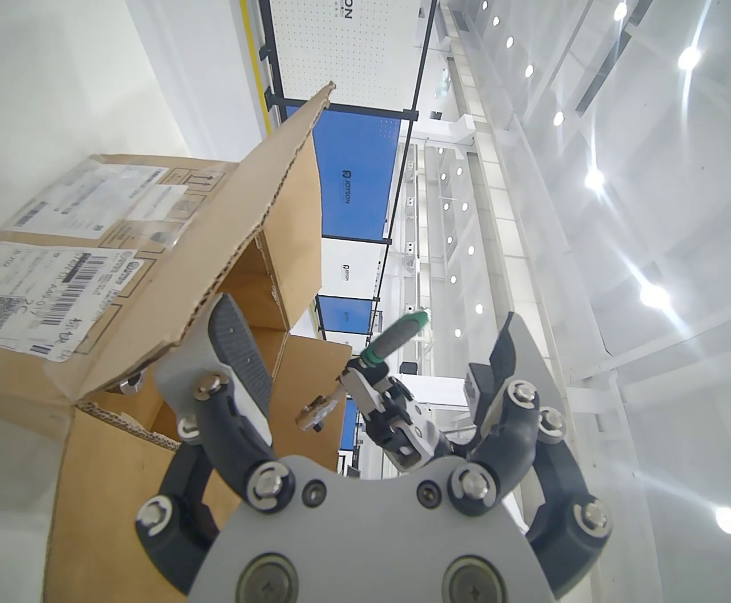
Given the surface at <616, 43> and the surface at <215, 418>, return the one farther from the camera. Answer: the surface at <616, 43>
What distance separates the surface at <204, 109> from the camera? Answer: approx. 138 cm
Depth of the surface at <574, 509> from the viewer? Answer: approx. 6 cm
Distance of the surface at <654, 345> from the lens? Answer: approx. 339 cm
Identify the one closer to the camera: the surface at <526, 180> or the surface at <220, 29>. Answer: the surface at <220, 29>
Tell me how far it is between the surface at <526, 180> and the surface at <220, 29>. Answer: approx. 583 cm
